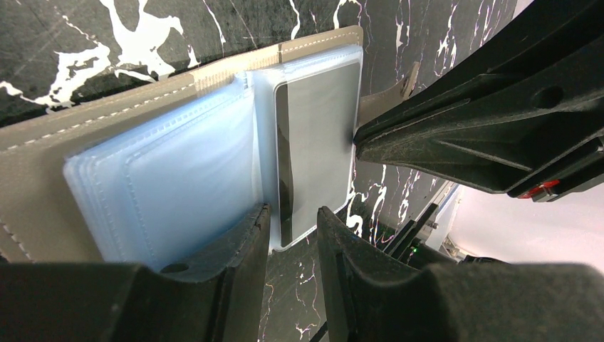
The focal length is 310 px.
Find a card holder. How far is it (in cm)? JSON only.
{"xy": [164, 183], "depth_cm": 9.0}
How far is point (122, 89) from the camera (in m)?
0.09
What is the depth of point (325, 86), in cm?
13.2
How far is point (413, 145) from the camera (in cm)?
15.2
